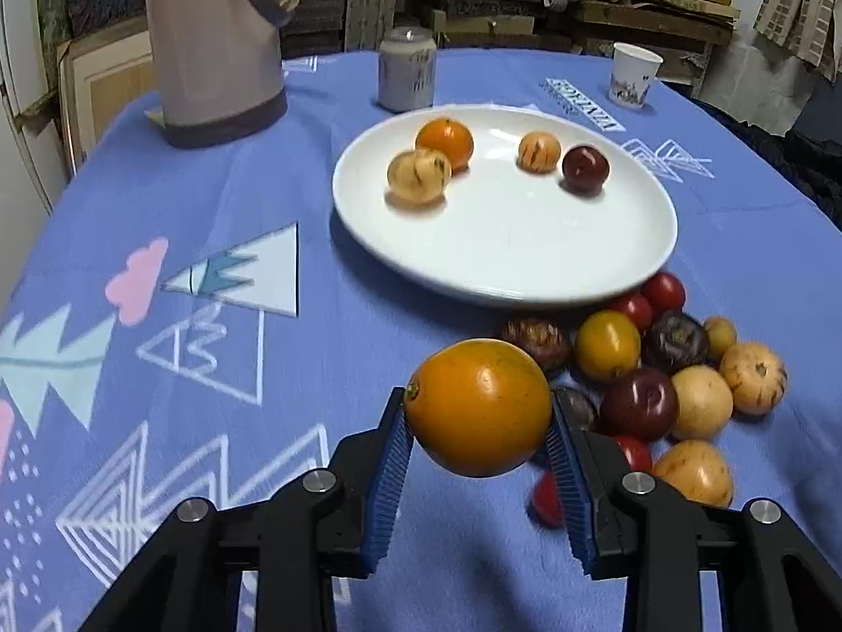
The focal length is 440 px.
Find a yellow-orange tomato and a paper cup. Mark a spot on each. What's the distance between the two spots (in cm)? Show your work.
Yellow-orange tomato: at (476, 403), depth: about 9.9 cm
Paper cup: at (637, 65), depth: about 51.1 cm
Difference in the image plane: about 39.7 cm
Depth difference = 51.1 - 9.9 = 41.2 cm
Straight-line distance = sqrt(difference in the image plane^2 + depth difference^2) = sqrt(39.7^2 + 41.2^2) = 57.2 cm
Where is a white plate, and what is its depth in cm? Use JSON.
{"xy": [511, 237], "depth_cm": 30.8}
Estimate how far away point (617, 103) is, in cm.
56.5
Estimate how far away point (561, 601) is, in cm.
15.0
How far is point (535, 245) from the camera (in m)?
0.305
